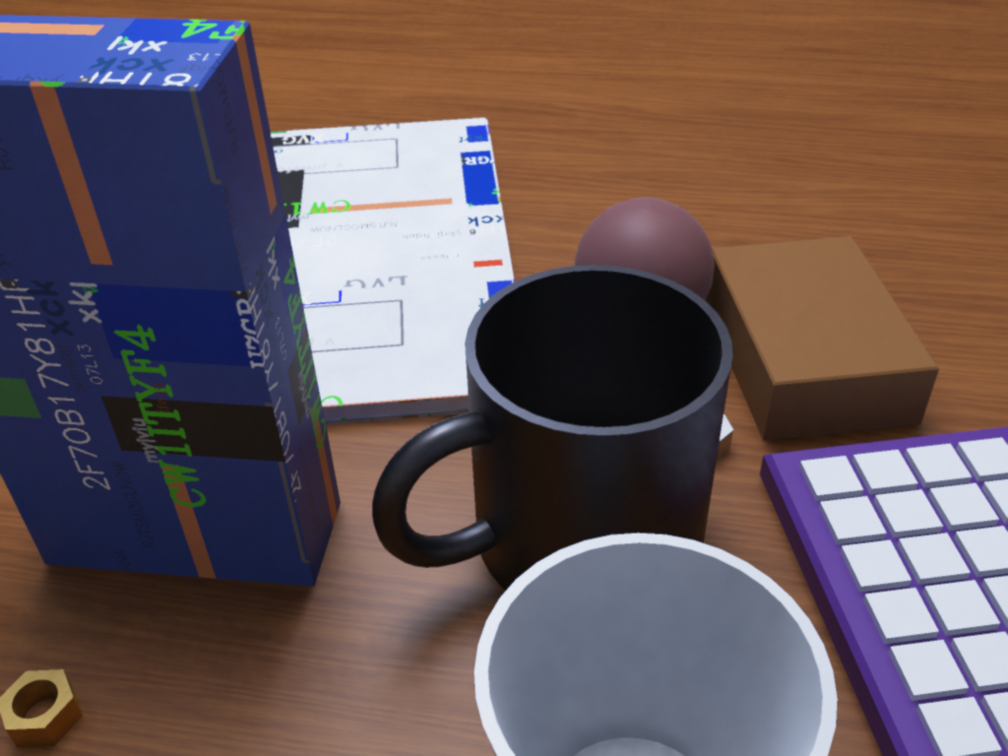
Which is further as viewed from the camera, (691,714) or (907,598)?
(907,598)

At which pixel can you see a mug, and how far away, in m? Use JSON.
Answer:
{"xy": [579, 376], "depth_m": 0.365}

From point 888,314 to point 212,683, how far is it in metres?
0.276

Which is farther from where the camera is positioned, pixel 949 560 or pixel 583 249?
pixel 583 249

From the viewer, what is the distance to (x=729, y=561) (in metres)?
0.256

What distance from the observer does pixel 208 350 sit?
282mm

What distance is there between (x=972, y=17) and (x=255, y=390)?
0.587 metres

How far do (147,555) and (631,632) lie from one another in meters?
0.167

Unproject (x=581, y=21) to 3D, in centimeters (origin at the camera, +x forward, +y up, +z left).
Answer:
(68.9, 23.4, -5.1)

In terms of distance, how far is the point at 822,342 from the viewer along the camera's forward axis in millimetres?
390

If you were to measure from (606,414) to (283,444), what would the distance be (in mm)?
124

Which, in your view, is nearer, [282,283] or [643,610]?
[643,610]

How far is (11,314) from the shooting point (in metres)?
0.282

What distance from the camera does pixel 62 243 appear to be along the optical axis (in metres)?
0.264

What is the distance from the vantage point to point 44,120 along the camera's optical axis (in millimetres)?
240

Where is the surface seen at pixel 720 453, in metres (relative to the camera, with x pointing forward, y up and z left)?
(0.386, -0.028, -0.079)

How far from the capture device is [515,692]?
0.258m

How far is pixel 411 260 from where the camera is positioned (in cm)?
47.2
